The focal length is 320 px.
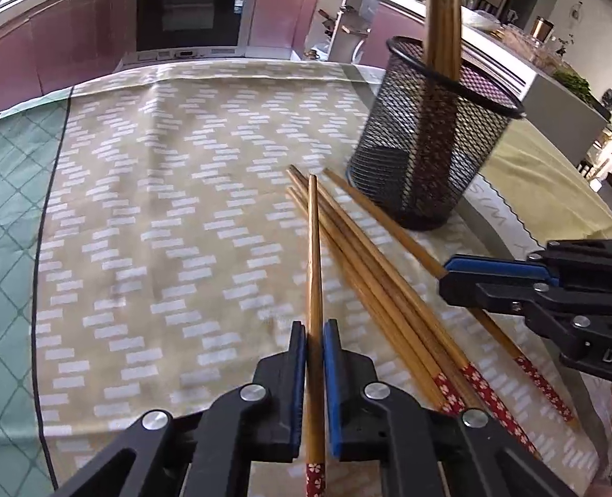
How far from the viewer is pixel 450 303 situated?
0.142 meters

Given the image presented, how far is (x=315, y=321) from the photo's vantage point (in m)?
0.123

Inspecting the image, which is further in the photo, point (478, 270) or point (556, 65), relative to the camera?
point (556, 65)

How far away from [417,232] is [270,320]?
0.112 m

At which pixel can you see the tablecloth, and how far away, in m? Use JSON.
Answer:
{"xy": [130, 223], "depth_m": 0.153}

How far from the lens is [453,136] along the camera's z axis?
145 millimetres

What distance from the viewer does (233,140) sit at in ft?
0.700

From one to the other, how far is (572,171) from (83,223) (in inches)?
23.66

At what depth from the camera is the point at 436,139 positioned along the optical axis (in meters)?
0.149

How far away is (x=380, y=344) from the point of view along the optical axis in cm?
14.3

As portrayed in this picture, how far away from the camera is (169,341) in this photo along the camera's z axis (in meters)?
0.123

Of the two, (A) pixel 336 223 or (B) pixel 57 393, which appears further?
(A) pixel 336 223

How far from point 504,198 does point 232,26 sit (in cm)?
231.3

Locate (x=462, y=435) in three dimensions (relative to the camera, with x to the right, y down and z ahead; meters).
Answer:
(0.038, 0.045, 0.060)

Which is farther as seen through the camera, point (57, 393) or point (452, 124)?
point (452, 124)

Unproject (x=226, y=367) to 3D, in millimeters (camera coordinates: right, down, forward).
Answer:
(-33, 49, 123)

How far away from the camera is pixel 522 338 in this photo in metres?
0.162

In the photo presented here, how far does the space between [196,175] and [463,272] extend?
0.522 ft
